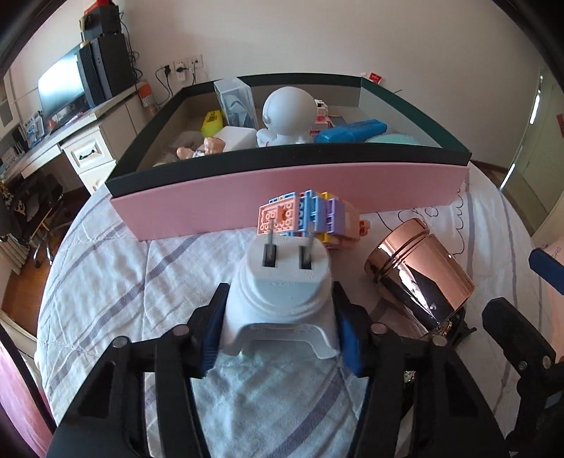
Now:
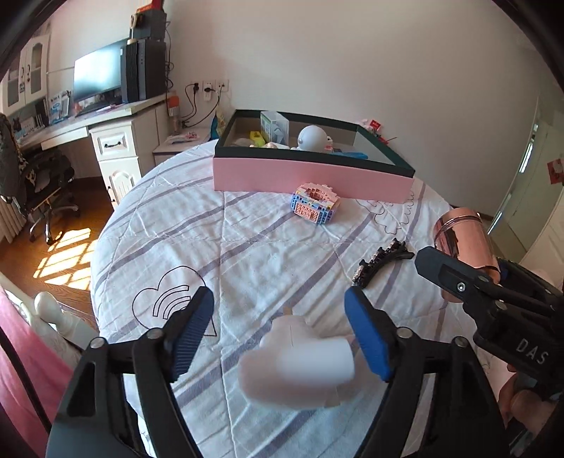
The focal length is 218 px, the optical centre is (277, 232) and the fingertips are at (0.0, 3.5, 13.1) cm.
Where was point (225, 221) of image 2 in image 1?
[145, 316]
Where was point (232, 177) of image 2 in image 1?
[153, 219]
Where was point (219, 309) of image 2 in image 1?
out of view
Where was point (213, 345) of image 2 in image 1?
out of view
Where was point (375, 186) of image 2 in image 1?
[406, 187]
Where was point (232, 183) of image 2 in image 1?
[157, 228]
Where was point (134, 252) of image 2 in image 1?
[60, 370]
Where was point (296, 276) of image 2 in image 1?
[261, 437]
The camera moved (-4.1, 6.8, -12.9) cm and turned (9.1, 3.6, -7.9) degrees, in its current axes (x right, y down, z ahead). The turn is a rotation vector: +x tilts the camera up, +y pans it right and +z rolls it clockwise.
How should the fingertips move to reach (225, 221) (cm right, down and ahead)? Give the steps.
Match in image 1: (145, 316)
Lens distortion: too large to triangulate
Depth ≈ 22.1 cm
Right of the camera = (x − centre x) × depth ÷ focal length = (225 − 277) × 22.1 ÷ 218 = -5.3 cm
Down from the camera = (y − centre y) × depth ÷ focal length = (221 − 232) × 22.1 ÷ 218 = -1.1 cm
From the fingertips = (right, down, depth) − fingertips = (-5.3, -1.1, 22.1) − (0.0, 3.5, 13.1) = (-5.3, -4.6, 9.0) cm
Would the fingertips close on that exact spot? no
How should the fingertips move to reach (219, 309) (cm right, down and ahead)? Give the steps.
Match in image 1: out of view, so can't triangulate
Depth ≈ 14.6 cm
Right of the camera ≈ -4.2 cm
Down from the camera ≈ 5.6 cm
From the fingertips = (right, down, depth) − fingertips = (-4.2, 5.6, 14.6) − (0.0, 3.5, 13.1) = (-4.2, 2.1, 1.5) cm
Would the fingertips close on that exact spot? no
